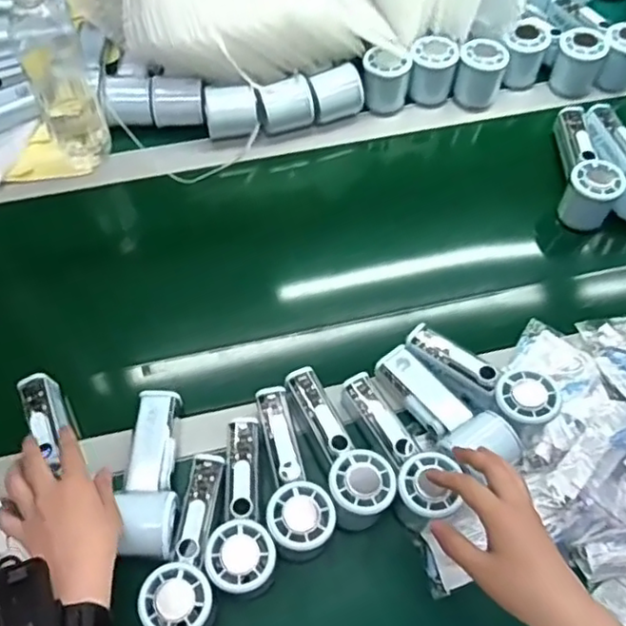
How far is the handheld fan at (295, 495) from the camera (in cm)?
57.7
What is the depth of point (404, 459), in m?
0.560
